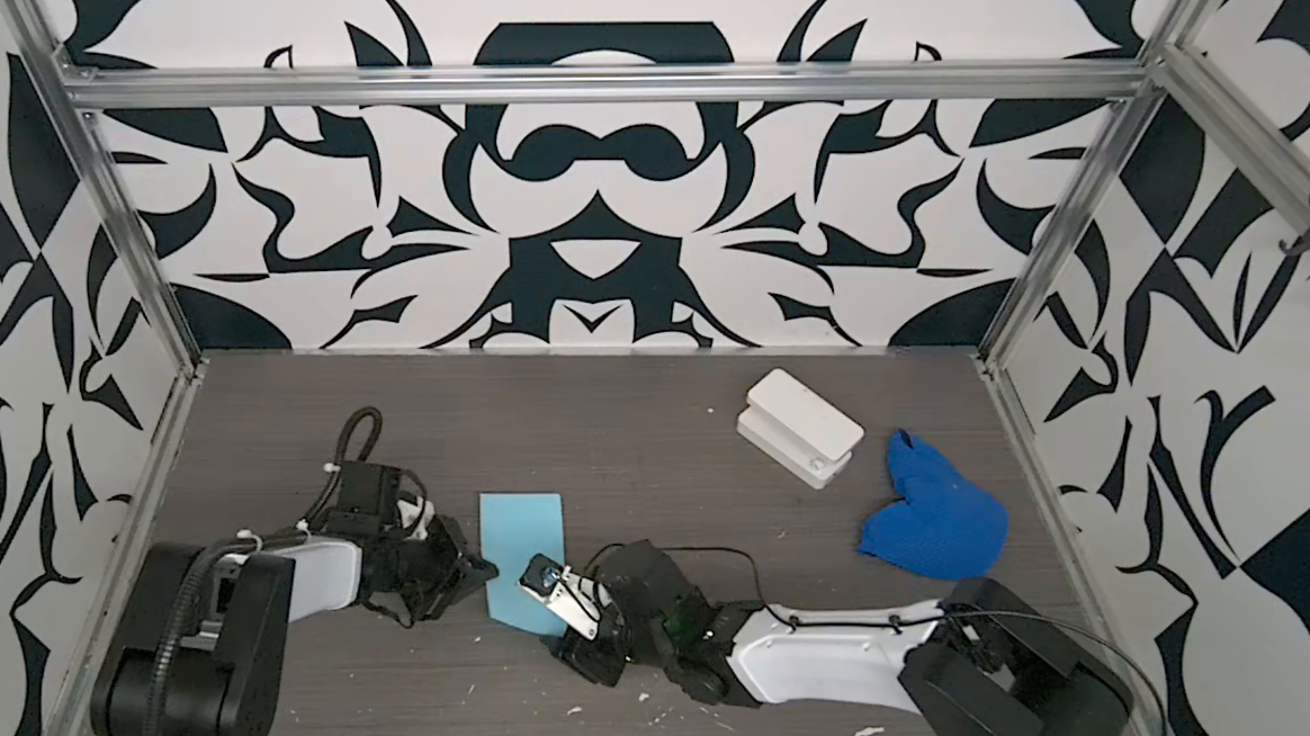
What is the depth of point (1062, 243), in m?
1.113
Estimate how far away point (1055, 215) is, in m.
1.113
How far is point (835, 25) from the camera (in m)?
0.927
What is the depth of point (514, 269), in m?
1.183
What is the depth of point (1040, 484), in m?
1.157
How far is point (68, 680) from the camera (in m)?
0.978
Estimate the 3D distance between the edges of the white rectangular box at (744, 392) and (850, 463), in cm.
15.7
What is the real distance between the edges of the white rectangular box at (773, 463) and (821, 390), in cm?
11.2
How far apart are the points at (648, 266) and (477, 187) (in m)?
0.258
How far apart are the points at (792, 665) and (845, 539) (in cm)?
46.3
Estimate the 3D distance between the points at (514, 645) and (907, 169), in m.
0.758
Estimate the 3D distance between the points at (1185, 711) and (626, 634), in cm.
63.4
